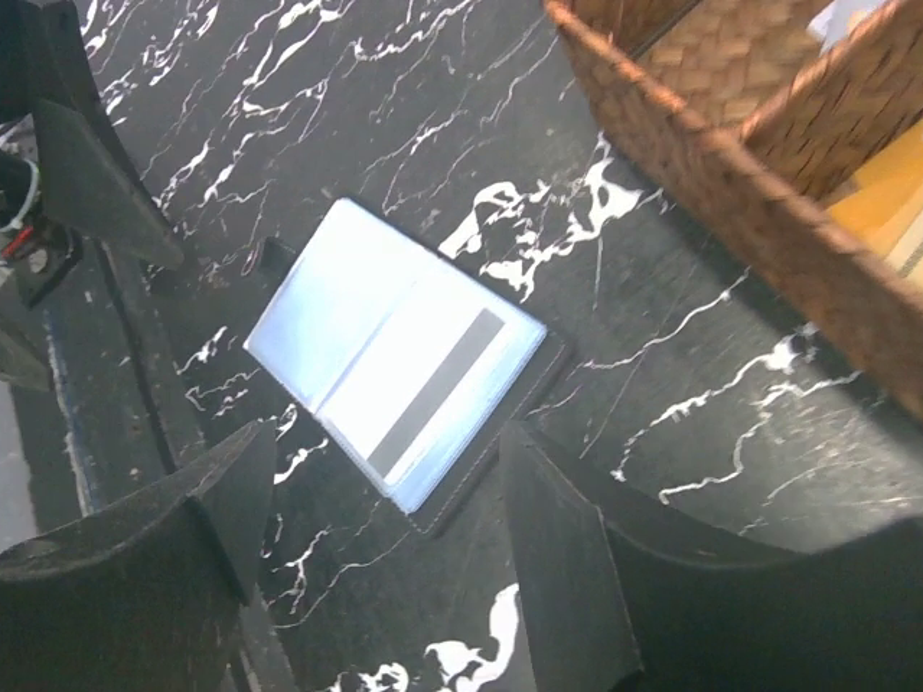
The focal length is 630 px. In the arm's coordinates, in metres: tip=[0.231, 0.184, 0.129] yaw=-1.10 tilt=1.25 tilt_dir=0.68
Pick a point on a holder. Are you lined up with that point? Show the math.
Holder: at (395, 352)
Where the gripper would land if lowered straight down: (543, 481)
Gap right in the picture ≈ -0.061 m
Gap up in the picture ≈ 0.061 m
Picture right, in the arm's axes = (cos(yaw), sin(yaw)) = (cos(-1.10), sin(-1.10)) = (0.454, -0.891)
Picture up, in the arm's axes = (-sin(yaw), cos(yaw)) = (0.891, 0.454)
Move = gap right × picture right + gap up × picture up = -0.061 × (0.454, -0.891) + 0.061 × (0.891, 0.454) = (0.027, 0.082) m
Goal = tip + move = (0.231, 0.184) + (0.027, 0.082) = (0.258, 0.266) m
Distance to move = √(0.027² + 0.082²) = 0.086 m
Lined up (within 0.02 m)? 0.086 ≥ 0.02, so no
